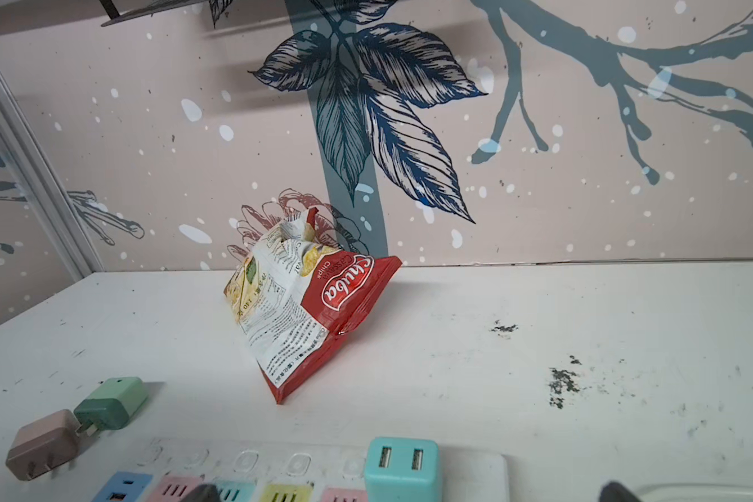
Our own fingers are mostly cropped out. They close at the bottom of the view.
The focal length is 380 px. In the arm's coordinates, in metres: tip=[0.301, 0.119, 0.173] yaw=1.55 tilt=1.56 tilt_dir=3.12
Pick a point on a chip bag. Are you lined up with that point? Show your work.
Chip bag: at (303, 309)
Going straight down, the gripper lands: below the image
Gap right in the image ≈ -0.127 m
Gap up in the image ≈ 0.296 m
Image right, in the arm's axes = (cos(yaw), sin(yaw)) = (cos(1.55), sin(1.55)) = (0.021, 1.000)
Image up, in the arm's axes = (-sin(yaw), cos(yaw)) = (-1.000, 0.021)
Move = gap right · image right + gap up · image up = -0.127 · (0.021, 1.000) + 0.296 · (-1.000, 0.021) = (-0.299, -0.121) m
New position = tip + move = (0.301, 0.119) + (-0.299, -0.121) = (0.002, -0.002) m
Distance to move = √((-0.299)² + (-0.121)²) = 0.323 m
Lined up (within 0.02 m)? 0.323 ≥ 0.02, so no
